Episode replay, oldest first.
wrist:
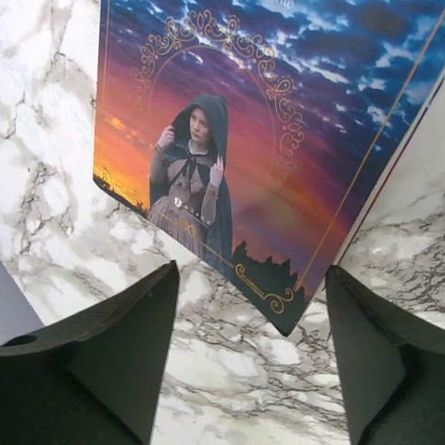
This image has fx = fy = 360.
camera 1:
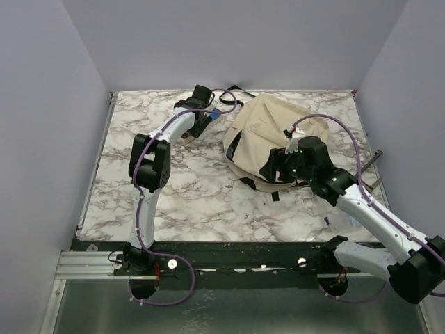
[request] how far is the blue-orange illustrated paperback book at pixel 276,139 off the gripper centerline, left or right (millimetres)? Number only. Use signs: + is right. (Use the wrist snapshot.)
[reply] 10
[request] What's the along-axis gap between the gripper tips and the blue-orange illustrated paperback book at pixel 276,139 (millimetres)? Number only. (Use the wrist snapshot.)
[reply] 37
